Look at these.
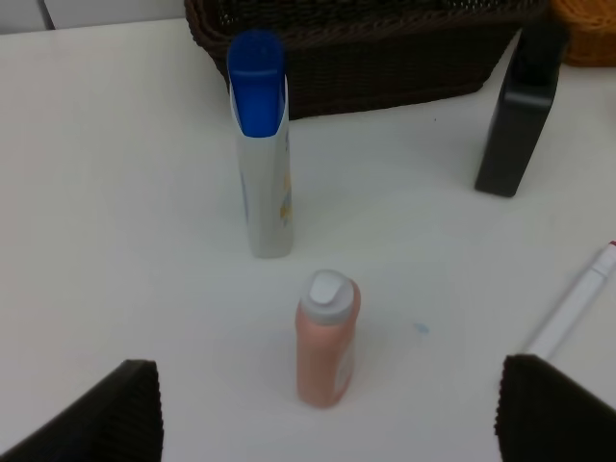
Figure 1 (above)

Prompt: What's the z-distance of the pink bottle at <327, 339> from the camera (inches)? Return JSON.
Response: {"value_in": 12}

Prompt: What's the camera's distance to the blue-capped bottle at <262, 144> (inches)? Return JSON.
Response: {"value_in": 14}

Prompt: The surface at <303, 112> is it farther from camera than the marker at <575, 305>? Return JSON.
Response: {"value": true}

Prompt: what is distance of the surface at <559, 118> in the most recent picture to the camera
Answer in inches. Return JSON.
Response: {"value_in": 21}

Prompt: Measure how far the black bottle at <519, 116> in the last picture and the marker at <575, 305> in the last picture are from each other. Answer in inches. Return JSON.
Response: {"value_in": 6}

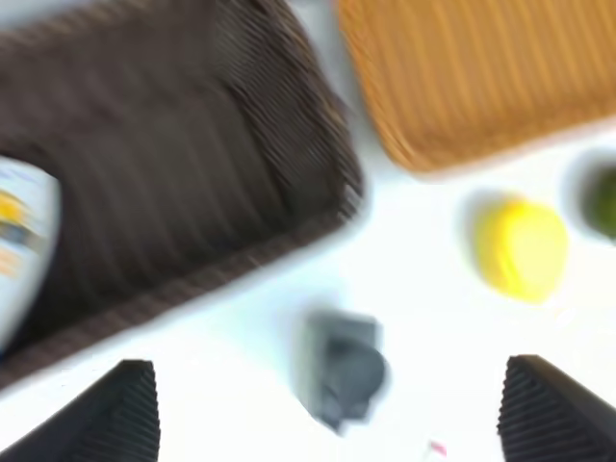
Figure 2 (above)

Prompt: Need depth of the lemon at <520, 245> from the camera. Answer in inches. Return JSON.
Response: {"value_in": 16}

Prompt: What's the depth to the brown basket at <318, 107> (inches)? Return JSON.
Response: {"value_in": 14}

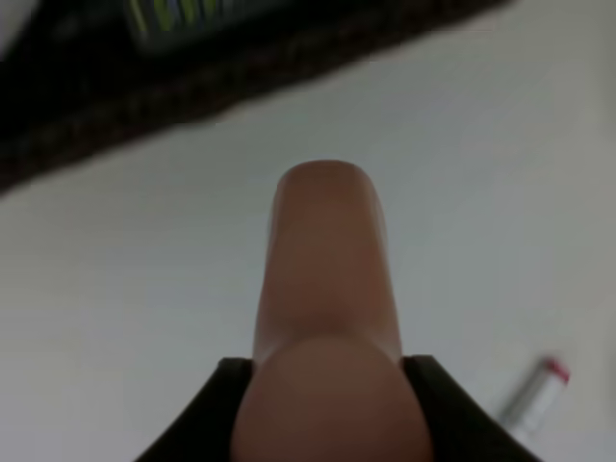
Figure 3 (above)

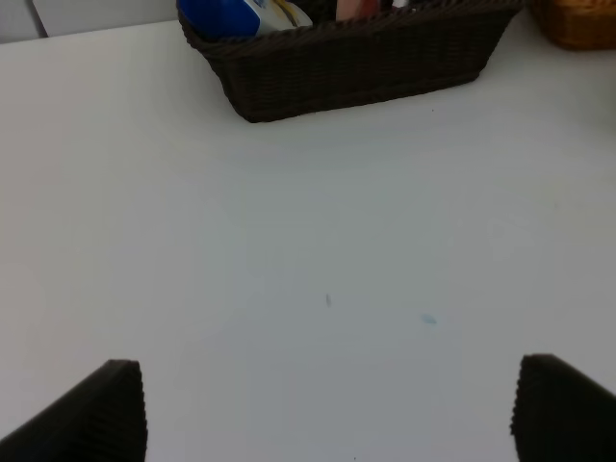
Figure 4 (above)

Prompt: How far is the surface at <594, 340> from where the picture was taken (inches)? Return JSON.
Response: {"value_in": 16}

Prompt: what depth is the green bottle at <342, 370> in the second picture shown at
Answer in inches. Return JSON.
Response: {"value_in": 13}

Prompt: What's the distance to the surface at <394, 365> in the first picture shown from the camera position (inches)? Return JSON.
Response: {"value_in": 16}

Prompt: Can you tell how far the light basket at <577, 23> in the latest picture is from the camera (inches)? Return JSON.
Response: {"value_in": 21}

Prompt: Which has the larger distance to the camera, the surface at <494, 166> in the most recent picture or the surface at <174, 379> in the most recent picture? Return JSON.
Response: {"value": "surface at <494, 166> in the most recent picture"}

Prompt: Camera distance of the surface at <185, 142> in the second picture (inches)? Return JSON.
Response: {"value_in": 17}

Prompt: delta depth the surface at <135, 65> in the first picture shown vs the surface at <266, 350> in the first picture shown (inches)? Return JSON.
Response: {"value_in": 7}

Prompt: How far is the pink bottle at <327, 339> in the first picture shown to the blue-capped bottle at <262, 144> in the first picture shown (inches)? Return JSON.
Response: {"value_in": 5}

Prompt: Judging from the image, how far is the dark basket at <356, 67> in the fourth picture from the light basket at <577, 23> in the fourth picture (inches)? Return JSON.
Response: {"value_in": 8}

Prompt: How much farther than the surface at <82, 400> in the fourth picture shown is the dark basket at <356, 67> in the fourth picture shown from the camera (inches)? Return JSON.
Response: {"value_in": 16}

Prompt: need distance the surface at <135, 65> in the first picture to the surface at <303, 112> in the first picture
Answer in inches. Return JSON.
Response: {"value_in": 7}

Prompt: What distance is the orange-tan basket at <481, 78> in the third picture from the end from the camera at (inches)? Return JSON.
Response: {"value_in": 18}

